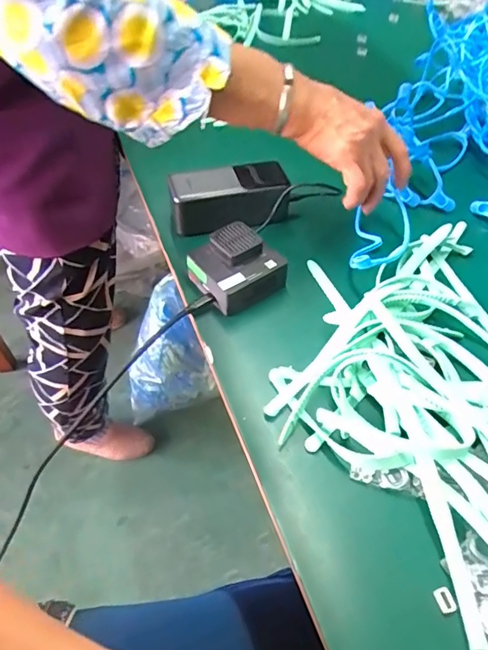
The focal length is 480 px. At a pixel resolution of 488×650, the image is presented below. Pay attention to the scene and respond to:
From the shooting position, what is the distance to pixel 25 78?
16.58 inches

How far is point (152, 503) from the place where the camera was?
1079 millimetres

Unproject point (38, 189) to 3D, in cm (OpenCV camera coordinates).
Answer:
(-24.9, -16.5, 58.7)

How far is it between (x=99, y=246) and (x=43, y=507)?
2.116 ft

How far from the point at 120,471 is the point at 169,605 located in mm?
679

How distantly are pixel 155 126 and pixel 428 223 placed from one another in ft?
1.150

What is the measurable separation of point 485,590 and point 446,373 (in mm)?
169

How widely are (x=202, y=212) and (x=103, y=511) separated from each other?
800 millimetres

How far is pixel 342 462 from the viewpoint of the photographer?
0.376 meters

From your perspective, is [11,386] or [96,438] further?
[11,386]

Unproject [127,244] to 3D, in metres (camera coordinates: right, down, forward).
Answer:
(-0.378, -0.260, 1.568)

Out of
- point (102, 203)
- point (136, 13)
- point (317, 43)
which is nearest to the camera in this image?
point (136, 13)

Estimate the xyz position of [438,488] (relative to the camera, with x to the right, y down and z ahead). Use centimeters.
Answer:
(14.1, 11.9, 35.1)

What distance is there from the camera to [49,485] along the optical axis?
1064mm

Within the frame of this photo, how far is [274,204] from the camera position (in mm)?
531

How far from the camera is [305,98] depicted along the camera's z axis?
447 mm

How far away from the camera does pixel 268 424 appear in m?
0.398

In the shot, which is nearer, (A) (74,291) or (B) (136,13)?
(B) (136,13)

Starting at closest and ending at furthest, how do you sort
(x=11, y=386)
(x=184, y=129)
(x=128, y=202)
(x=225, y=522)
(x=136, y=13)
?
(x=136, y=13) → (x=184, y=129) → (x=225, y=522) → (x=11, y=386) → (x=128, y=202)

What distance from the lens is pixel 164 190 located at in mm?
529

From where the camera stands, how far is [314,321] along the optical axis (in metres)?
0.457

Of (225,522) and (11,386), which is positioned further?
(11,386)

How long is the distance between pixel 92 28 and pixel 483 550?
18.43 inches
